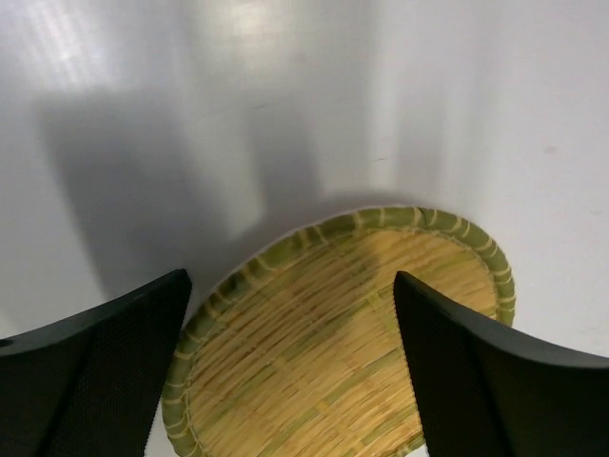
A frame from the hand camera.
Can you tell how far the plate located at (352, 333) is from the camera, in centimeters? ~17.2cm
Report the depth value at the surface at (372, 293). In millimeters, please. ~164mm
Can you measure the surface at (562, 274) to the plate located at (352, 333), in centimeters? ~15.2cm
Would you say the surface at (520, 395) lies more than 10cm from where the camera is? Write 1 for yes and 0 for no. 0
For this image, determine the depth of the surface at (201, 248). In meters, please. ~0.141m
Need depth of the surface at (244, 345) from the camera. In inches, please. ~6.1in
